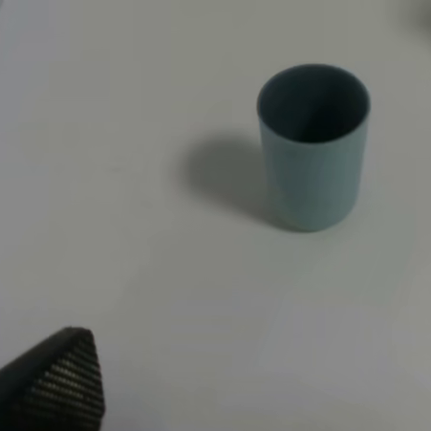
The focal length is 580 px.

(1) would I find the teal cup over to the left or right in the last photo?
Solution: right
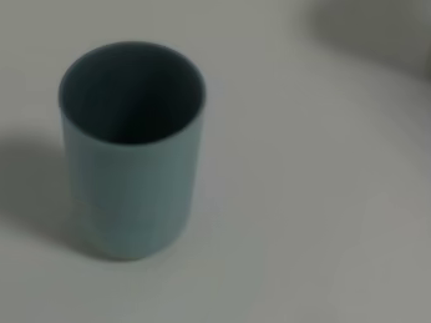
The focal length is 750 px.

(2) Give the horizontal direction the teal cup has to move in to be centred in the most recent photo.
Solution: right
